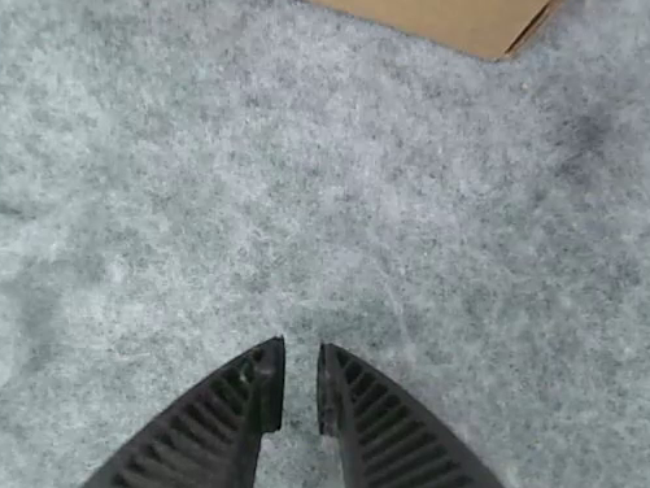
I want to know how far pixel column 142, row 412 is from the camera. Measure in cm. Pixel column 142, row 412 has a depth from the camera of 18.6 centimeters.
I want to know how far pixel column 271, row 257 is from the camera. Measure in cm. Pixel column 271, row 257 has a depth from the camera of 19.6 centimeters.
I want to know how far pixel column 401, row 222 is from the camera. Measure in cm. Pixel column 401, row 222 has a depth from the camera of 19.7 centimeters.
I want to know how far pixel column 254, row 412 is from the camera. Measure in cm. Pixel column 254, row 412 has a depth from the camera of 11.7 centimeters.
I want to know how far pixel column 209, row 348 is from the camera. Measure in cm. Pixel column 209, row 348 has a depth from the camera of 19.0 centimeters.
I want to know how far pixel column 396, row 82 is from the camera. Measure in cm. Pixel column 396, row 82 has a depth from the camera of 20.5 centimeters.
